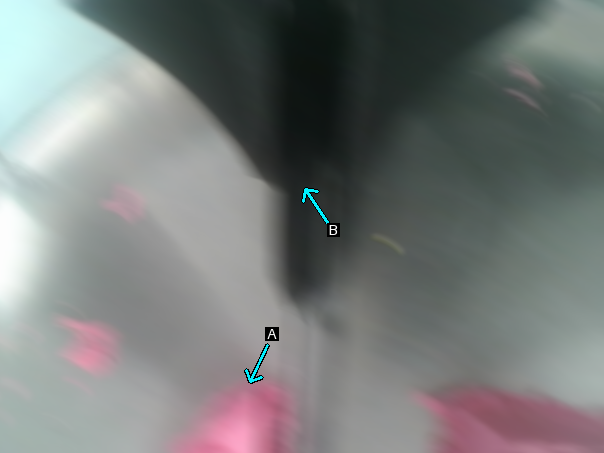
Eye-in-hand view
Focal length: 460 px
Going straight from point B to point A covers 55 mm.
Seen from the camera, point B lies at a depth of 112 mm.
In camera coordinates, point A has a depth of 127 mm.
